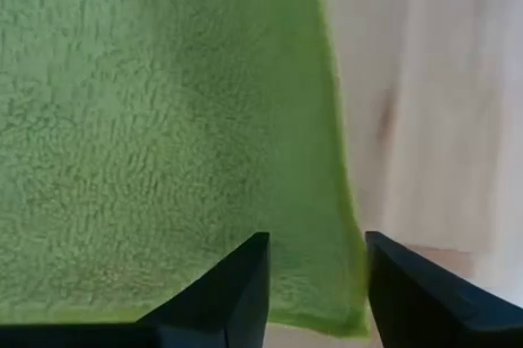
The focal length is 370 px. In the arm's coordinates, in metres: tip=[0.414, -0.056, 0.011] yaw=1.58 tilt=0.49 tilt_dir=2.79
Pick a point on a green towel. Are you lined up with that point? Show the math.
Green towel: pixel (131, 140)
Where the gripper would land: (307, 243)
Error right in the image: about -0.059 m
Error up in the image: about 0.034 m
Image right, in the arm's axes = (cos(yaw), sin(yaw)) = (cos(1.58), sin(1.58)) = (-0.009, 1.000)
Image up, in the arm's axes = (-sin(yaw), cos(yaw)) = (-1.000, -0.009)
Move = error right * image right + error up * image up = -0.059 * (-0.009, 1.000) + 0.034 * (-1.000, -0.009) = (-0.033, -0.059) m
Goal = tip + move = (0.414, -0.056) + (-0.033, -0.059) = (0.381, -0.115) m
Distance to move = sqrt((-0.033)^2 + (-0.059)^2) = 0.068 m
Lined up (within 0.02 m)? 0.068 >= 0.02, so no
